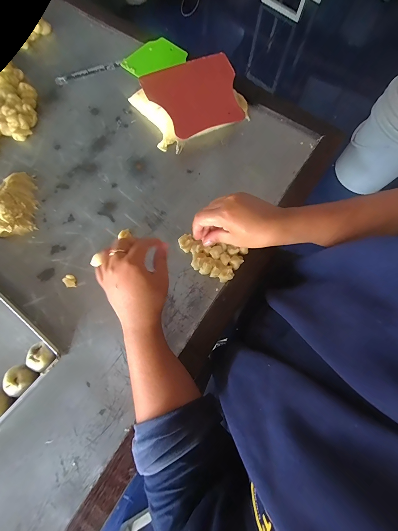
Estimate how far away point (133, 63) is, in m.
0.522
